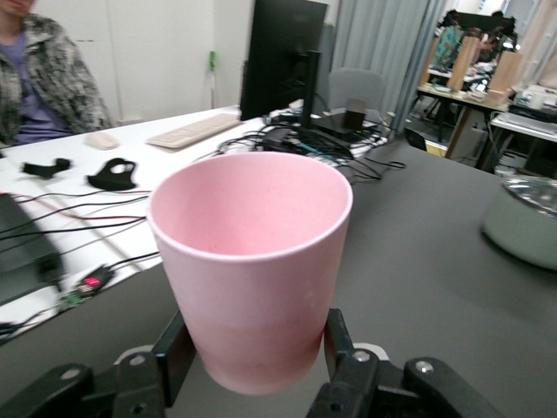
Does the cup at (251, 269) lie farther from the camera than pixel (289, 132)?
No
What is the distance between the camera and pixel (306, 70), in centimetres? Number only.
107
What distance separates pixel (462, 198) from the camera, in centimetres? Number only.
104
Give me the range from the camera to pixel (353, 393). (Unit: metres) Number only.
0.09
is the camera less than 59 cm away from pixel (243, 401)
Yes
